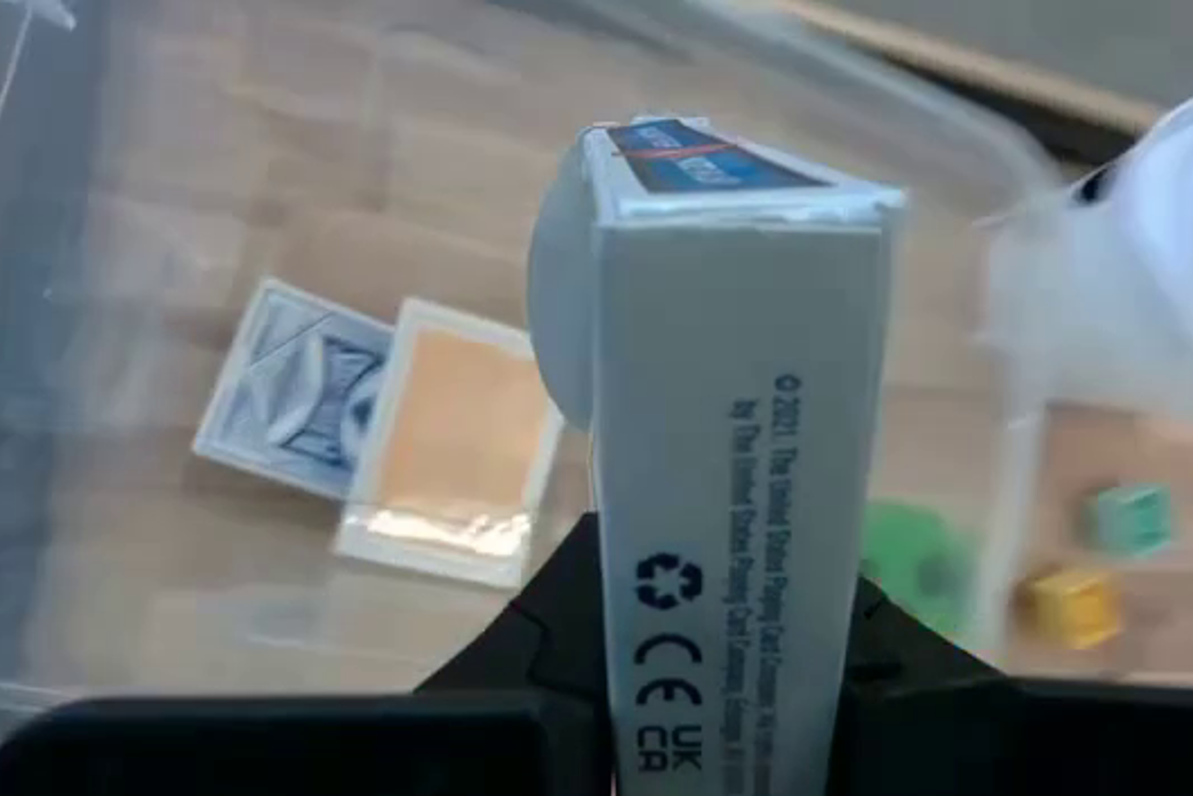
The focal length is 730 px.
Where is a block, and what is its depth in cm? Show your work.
Location: (1072, 596)
Edge pixels: (1033, 620), (1118, 597)
Apparent size = √((1118 - 1033)² + (620 - 597)²) = 88 px
Actual size ≈ 4.7 cm
Distance = focal length × actual size / apparent size = 730 × 4.7 / 88 = 39.0 cm
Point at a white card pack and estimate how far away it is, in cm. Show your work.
Location: (301, 382)
Edge pixels: (267, 476), (332, 303)
Apparent size = √((332 - 267)² + (476 - 303)²) = 185 px
Actual size ≈ 6.5 cm
Distance = focal length × actual size / apparent size = 730 × 6.5 / 185 = 25.6 cm
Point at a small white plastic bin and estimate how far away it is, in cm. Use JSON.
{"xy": [165, 149], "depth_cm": 26.6}
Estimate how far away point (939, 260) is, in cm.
36.2
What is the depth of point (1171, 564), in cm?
41.0
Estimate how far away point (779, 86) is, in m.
0.336
